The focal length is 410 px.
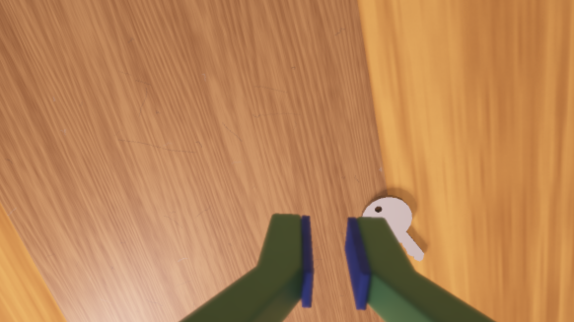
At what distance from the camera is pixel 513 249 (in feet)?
0.790

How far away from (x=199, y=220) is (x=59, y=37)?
116 mm

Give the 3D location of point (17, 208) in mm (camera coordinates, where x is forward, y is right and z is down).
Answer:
(229, -152, 27)

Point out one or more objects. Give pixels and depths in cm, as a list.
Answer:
- key [396,221]: 22.9 cm

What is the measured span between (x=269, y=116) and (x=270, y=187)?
0.131ft

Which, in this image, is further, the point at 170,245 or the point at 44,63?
the point at 170,245

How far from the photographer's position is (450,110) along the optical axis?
0.686 ft

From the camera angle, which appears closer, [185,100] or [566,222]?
[185,100]

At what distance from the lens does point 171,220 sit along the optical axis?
23.2 cm

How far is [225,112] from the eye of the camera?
20.9 centimetres

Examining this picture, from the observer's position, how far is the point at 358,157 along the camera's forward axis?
0.218m

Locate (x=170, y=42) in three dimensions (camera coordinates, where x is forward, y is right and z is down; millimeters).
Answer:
(195, -55, -56)

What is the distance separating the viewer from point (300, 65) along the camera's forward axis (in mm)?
200

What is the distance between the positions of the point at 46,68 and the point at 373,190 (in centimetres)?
17.7

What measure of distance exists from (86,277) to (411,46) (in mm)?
225

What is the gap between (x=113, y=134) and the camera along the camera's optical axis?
21.3 centimetres

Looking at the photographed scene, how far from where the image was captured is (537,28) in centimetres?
19.4
